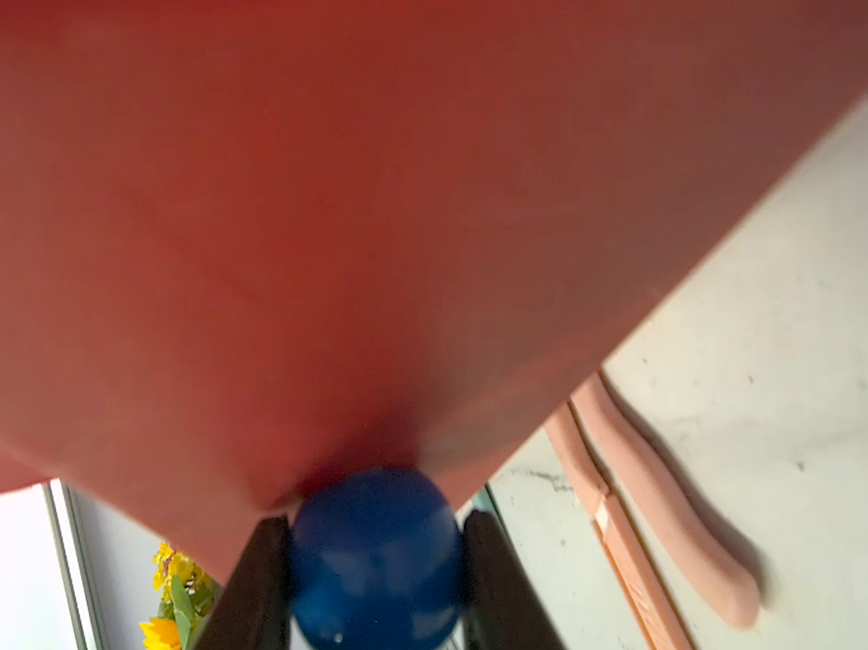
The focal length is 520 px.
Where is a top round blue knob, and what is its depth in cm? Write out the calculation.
Pixel: (377, 539)
Endpoints: (292, 574), (462, 574)
Span in the image = 462 − 292 = 170 px
True span ≈ 2.6 cm
Distance from the camera = focal length × true span / span in the image = 520 × 2.6 / 170 = 8.0 cm
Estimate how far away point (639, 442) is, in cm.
18.5
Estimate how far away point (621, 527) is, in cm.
20.4
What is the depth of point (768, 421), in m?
0.139
